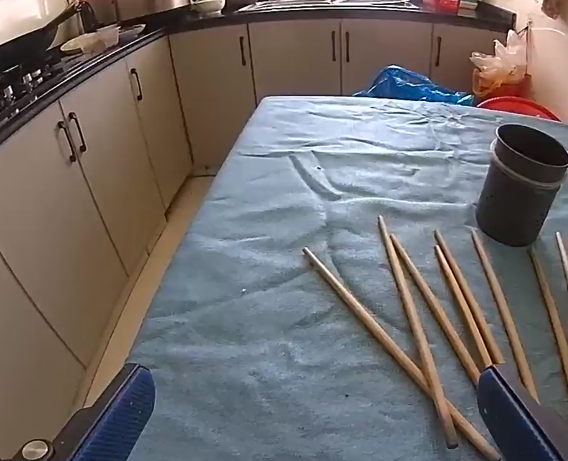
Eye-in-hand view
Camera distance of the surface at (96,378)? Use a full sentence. As far as I can tell, the surface at (96,378) is 1030 millimetres from the camera.
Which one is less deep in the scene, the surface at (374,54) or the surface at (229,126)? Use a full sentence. Comparing the surface at (374,54) with the surface at (229,126), the nearer to the camera is the surface at (374,54).
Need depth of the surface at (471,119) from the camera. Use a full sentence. Along the camera's viewing axis, the surface at (471,119) is 567 millimetres out.
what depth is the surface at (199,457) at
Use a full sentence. The surface at (199,457) lies at roughly 206 millimetres from the camera.
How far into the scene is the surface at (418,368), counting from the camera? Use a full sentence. From where the picture was taken, the surface at (418,368) is about 244 millimetres away.
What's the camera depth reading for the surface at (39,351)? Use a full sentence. From the viewpoint of this photo, the surface at (39,351) is 800 millimetres away.
